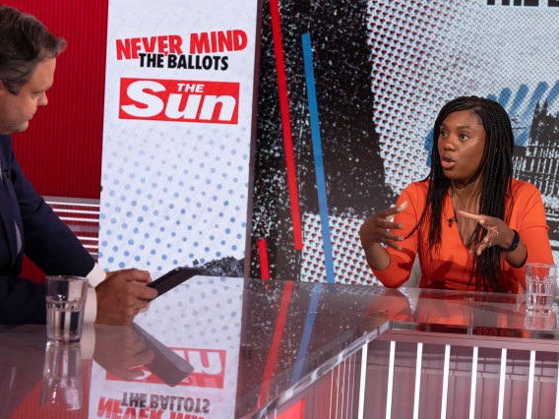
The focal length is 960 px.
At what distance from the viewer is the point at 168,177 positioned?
165 inches

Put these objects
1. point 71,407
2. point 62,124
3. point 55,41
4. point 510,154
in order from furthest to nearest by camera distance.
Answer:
point 62,124 > point 510,154 > point 55,41 > point 71,407

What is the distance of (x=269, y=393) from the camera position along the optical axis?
125 cm

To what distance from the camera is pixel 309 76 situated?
454 centimetres

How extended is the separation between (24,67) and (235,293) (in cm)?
78

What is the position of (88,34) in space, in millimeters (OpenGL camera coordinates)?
(-1045, 953, -5228)

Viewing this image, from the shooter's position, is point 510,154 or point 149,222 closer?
point 510,154

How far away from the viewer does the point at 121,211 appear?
4.23 m

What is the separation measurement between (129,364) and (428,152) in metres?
3.27

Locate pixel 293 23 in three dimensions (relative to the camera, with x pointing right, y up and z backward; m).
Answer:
(0.07, 0.88, -4.53)

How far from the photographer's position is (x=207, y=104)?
4.16 meters

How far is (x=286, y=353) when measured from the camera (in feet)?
5.05

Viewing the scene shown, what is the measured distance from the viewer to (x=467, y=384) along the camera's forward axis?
209 centimetres

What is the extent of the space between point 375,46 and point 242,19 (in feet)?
2.39

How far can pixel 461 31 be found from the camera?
4.43m

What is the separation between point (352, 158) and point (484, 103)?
1486 millimetres

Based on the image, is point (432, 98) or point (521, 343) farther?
point (432, 98)

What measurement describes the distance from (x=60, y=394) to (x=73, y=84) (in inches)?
167

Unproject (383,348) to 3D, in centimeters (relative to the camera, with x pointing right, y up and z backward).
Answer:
(23, -31, -210)

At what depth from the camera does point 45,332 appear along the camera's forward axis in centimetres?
166

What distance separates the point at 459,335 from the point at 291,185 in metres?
2.59

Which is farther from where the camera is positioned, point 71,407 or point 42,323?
point 42,323

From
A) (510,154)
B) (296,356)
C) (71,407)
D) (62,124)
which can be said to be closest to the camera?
(71,407)
